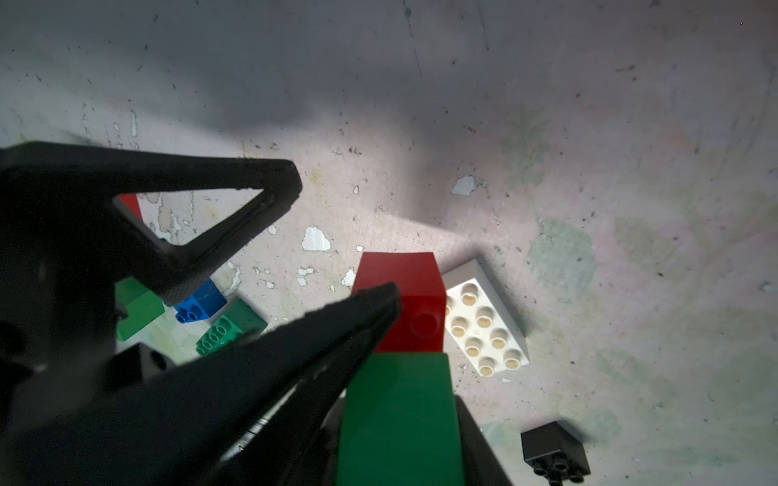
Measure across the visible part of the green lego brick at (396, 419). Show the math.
Physical size: about 3.0 cm
Opposite edges: (343, 419), (457, 419)
Apparent size = 457 - 343 = 114 px
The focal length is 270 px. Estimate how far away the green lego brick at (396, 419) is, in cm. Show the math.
Depth = focal length * physical size / apparent size = 270 * 3.0 / 114 = 7.1 cm
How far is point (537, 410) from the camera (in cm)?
20.1
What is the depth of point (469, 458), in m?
0.07
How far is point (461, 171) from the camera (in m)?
0.14
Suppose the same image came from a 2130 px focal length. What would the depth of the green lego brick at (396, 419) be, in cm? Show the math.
Depth = focal length * physical size / apparent size = 2130 * 3.0 / 114 = 56.1 cm
